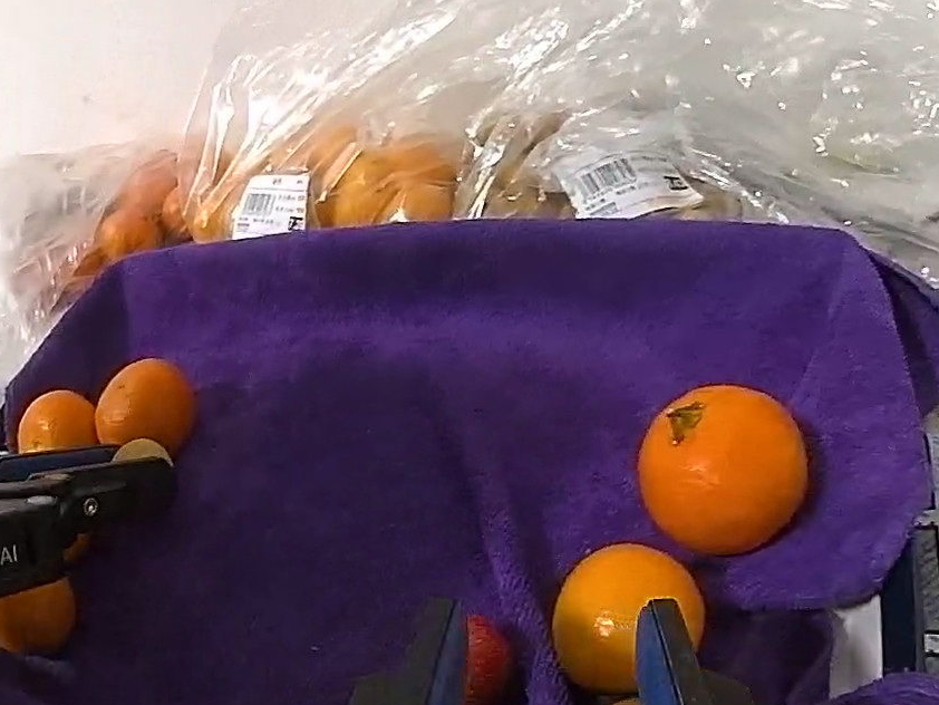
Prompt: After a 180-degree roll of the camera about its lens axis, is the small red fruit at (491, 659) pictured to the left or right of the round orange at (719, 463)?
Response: right

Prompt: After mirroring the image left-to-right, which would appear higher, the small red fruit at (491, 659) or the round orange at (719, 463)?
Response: the round orange

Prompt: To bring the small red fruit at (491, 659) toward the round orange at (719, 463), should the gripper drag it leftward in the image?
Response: no

